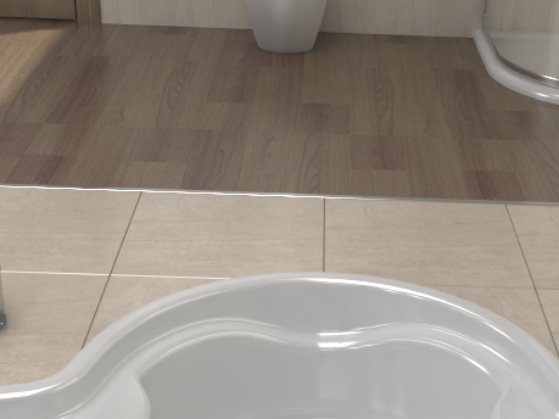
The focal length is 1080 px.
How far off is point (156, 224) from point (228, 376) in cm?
51

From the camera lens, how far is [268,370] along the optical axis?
2519mm

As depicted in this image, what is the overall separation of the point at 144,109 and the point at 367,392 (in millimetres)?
1470

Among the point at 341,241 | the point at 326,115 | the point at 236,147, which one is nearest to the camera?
the point at 341,241

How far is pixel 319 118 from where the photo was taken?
357 centimetres

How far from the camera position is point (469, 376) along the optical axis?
234cm

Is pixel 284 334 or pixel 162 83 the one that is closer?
pixel 284 334

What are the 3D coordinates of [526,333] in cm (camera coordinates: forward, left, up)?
(229, -53, -26)

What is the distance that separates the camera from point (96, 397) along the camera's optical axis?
7.10 ft

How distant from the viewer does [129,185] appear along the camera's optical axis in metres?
3.03

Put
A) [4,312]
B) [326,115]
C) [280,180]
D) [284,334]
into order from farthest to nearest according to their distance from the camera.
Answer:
[326,115] → [280,180] → [284,334] → [4,312]

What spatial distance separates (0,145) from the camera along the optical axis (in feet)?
10.8

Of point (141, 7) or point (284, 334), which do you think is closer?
point (284, 334)

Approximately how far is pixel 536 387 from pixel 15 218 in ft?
4.60

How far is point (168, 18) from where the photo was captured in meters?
4.54

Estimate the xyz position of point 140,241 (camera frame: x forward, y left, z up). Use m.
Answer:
(2.71, 0.34, -0.08)

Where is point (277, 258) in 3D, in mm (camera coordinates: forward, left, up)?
(2634, 6, -121)

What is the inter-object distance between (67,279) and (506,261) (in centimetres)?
106

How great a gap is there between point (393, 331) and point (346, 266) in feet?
0.72

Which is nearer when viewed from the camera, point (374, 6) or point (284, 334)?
point (284, 334)

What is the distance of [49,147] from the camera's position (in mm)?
3277

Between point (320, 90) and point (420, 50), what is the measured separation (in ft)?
2.22

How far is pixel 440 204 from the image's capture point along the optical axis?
2955mm
